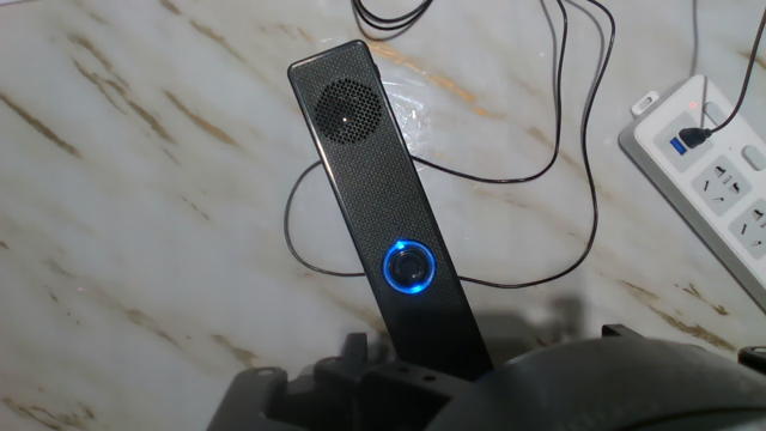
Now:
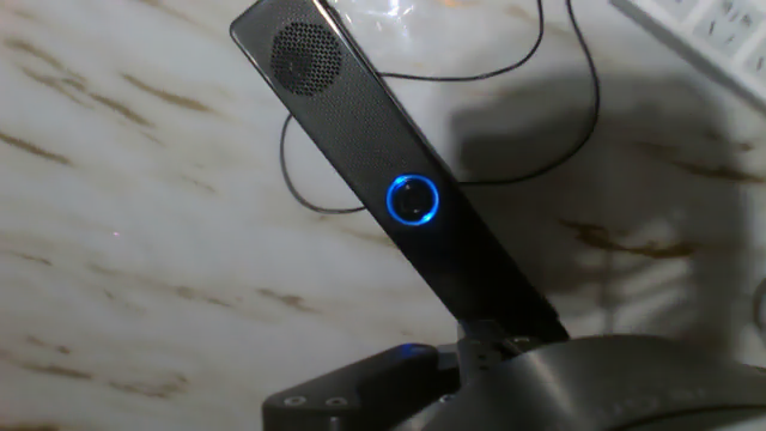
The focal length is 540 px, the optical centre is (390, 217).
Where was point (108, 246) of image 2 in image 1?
[79, 248]
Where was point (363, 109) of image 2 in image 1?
[386, 168]
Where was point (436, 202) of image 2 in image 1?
[430, 275]
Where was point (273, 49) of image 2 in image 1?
[321, 96]
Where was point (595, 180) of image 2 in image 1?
[579, 306]
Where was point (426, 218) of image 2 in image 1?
[417, 289]
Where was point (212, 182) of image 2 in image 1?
[211, 212]
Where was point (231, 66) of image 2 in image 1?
[269, 111]
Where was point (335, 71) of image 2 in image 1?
[371, 129]
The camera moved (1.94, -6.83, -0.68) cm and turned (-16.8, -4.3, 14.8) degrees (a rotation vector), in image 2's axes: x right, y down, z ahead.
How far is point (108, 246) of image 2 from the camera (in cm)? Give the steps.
Match in image 1: (79, 248)
Lens distortion: small
Without the rotation = (79, 248) rotated by (16.8, 4.3, -14.8) degrees = (127, 163)
Parallax in y = 163 - 246 = -83 px
Pixels from centre = 163 - 217 = -54 px
Depth = (focal length * move down - pixels from centre * move ahead) / parallax = (540 * (-6.83) - (-54) * (-0.68)) / (-83) = (-3688.2 - 36.72) / (-83) = -3724.92 / (-83) = 44.9 cm
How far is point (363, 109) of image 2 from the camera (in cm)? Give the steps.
Match in image 1: (386, 168)
Lens distortion: small
Without the rotation = (386, 168) rotated by (16.8, 4.3, -14.8) degrees = (393, -2)
Parallax in y = -2 - 109 = -111 px
Pixels from centre = -2 - 217 = -219 px
Depth = (focal length * move down - pixels from centre * move ahead) / parallax = (540 * (-6.83) - (-219) * (-0.68)) / (-111) = (-3688.2 - 148.92) / (-111) = -3837.12 / (-111) = 34.6 cm
